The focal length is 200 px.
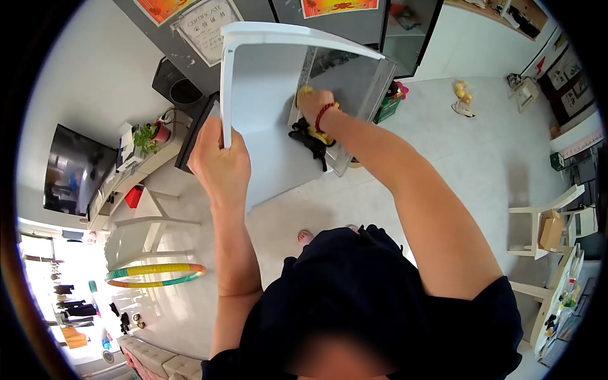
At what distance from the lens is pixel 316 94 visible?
398 millimetres

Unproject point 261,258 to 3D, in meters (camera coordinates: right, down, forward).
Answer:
(-0.408, 0.543, 1.465)

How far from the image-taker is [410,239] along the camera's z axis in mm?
204

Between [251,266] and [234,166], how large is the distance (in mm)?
183

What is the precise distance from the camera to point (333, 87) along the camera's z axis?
0.741 m

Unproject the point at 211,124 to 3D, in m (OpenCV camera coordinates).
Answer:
(-0.111, -0.074, 0.186)

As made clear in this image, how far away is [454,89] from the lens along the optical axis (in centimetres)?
136.1

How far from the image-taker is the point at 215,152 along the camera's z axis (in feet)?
0.642

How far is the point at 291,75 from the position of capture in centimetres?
41.9

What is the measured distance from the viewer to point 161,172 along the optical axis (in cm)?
151.1

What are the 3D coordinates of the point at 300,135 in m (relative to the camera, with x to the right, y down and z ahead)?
(-0.031, -0.142, 0.494)

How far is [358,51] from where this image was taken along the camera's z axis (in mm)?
224

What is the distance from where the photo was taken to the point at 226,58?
0.440ft
